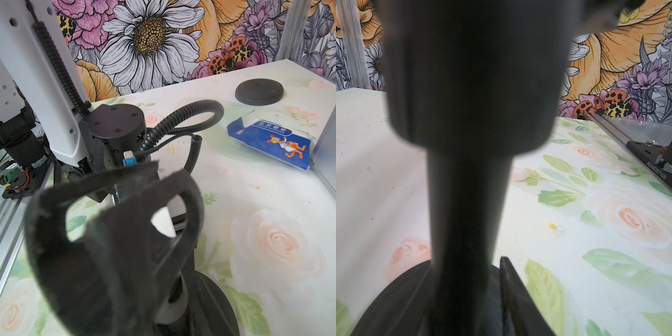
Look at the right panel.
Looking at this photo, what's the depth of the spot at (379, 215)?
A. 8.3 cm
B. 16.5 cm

B

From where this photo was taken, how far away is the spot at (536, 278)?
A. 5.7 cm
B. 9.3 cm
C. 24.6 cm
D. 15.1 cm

D

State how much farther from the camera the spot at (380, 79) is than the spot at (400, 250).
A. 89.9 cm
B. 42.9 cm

B

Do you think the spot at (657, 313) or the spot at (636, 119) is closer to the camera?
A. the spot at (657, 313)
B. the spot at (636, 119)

A

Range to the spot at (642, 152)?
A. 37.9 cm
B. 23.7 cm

A

